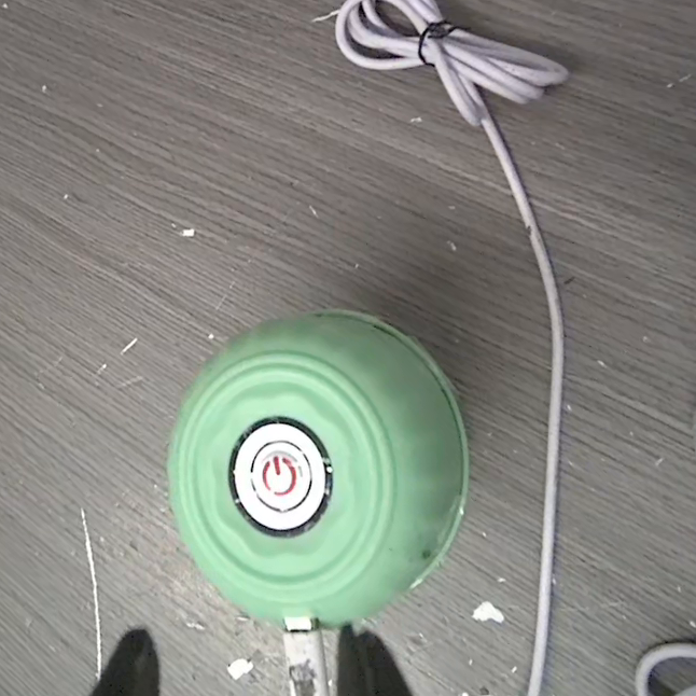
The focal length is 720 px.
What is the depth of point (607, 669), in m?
0.257
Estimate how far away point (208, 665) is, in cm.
31.2
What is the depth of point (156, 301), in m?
0.345
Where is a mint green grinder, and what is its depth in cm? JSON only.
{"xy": [316, 450], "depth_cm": 19.3}
